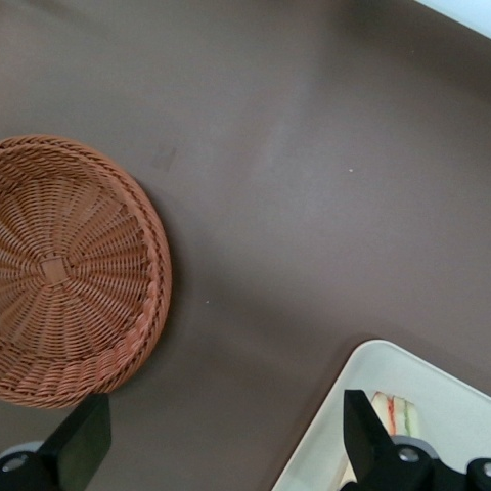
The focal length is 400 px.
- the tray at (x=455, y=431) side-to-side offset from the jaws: 0.244 meters right.
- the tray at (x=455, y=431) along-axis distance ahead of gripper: 0.255 meters.
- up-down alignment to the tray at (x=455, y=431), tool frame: 0.198 meters down.
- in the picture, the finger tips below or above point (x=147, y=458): Above.
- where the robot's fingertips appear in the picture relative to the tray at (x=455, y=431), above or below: Above.
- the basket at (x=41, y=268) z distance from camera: 0.465 meters.
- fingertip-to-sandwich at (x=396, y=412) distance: 0.358 meters.
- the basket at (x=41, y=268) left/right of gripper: Left.
